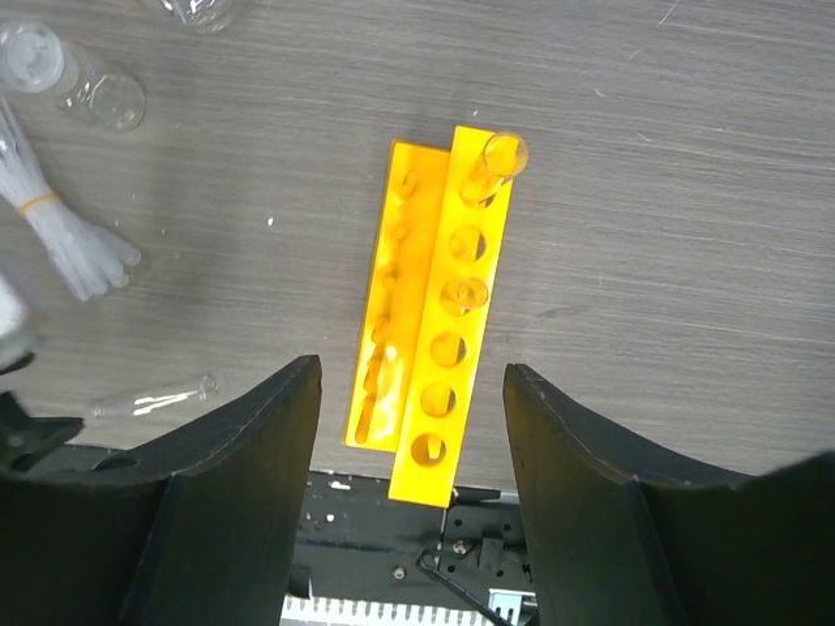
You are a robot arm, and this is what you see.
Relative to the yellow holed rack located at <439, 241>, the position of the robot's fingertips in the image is lower.
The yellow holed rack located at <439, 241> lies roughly 0.162 m from the fingertips.
